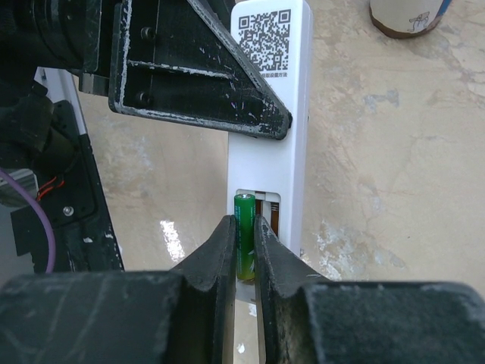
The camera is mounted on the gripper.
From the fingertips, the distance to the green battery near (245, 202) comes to 0.6 inches.
